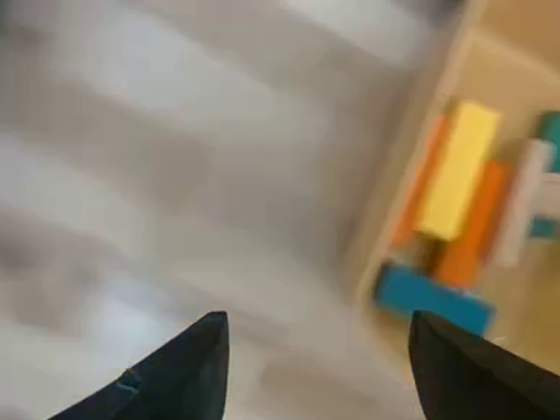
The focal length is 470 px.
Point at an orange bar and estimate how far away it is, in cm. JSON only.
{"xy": [458, 265], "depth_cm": 25.5}
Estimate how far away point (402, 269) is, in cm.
25.0
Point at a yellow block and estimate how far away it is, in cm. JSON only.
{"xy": [476, 120], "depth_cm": 23.5}
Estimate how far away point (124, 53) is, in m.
0.229
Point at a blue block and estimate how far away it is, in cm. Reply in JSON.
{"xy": [408, 294], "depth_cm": 24.9}
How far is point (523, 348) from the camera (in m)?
0.267
